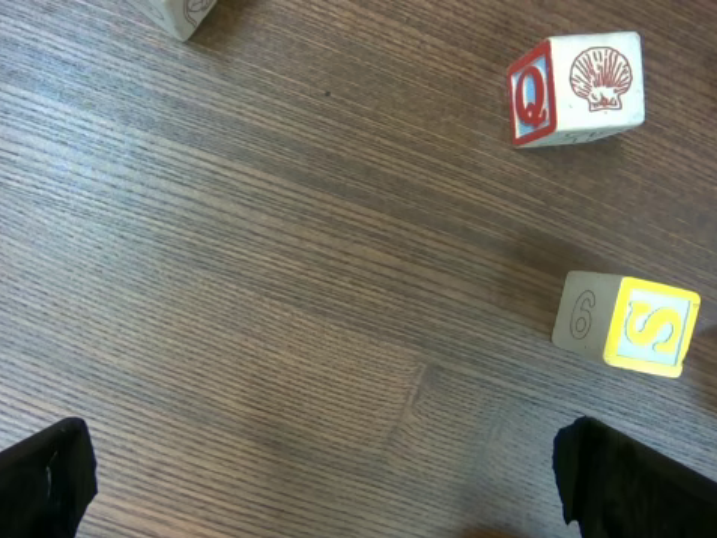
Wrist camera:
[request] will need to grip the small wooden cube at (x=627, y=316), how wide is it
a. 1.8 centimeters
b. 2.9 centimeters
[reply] b.
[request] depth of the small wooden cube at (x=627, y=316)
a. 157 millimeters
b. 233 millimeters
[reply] a.
